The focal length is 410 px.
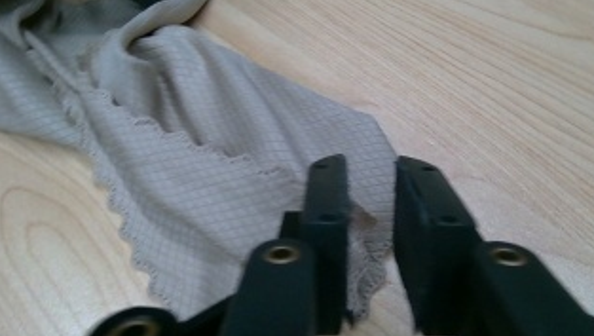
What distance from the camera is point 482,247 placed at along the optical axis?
6.8 centimetres

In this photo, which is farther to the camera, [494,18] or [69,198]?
[494,18]

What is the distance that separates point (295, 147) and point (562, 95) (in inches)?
4.52

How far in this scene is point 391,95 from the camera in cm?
17.5

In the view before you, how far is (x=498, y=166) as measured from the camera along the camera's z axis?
15.1cm

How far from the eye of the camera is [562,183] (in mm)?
144

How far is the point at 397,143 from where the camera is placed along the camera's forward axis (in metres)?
0.162

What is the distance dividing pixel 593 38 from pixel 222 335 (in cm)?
20.8

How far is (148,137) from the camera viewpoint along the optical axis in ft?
0.545

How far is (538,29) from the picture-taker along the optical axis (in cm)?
18.5

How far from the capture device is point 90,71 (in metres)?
0.192

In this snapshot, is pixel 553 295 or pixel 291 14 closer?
pixel 553 295

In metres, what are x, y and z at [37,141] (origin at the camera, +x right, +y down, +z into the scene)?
(-0.109, -0.011, 0.185)

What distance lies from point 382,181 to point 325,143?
0.030 m

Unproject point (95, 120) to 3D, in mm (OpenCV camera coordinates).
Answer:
(-80, -19, 175)

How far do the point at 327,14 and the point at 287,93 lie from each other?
0.190 ft

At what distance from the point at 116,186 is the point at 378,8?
145mm

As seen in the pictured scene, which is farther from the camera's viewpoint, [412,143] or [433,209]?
[412,143]

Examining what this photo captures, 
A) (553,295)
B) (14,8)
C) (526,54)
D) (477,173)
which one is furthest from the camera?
(14,8)

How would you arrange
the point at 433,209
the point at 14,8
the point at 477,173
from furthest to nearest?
the point at 14,8
the point at 477,173
the point at 433,209

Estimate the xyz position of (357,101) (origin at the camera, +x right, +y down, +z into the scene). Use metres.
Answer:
(0.026, -0.028, 0.175)

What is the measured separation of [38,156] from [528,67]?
213mm

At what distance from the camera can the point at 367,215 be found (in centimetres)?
13.3
